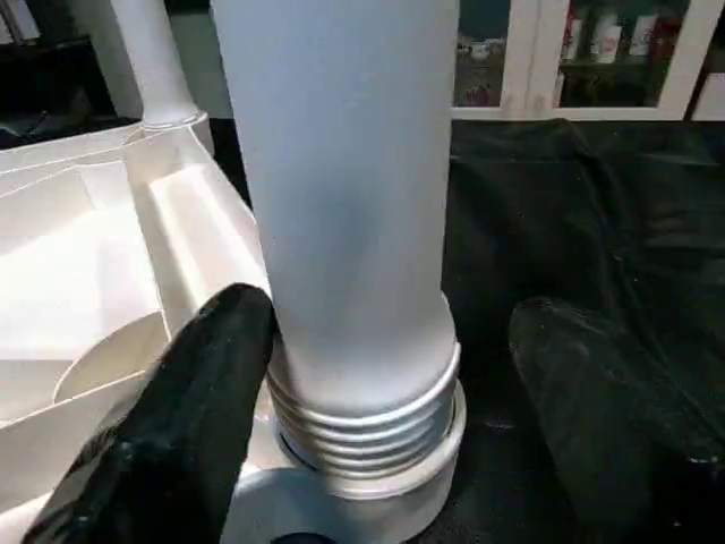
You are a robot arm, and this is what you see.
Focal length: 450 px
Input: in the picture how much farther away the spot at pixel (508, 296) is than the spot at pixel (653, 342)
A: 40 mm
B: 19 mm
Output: A
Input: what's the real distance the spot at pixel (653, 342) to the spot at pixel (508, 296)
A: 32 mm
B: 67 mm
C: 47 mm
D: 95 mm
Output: B
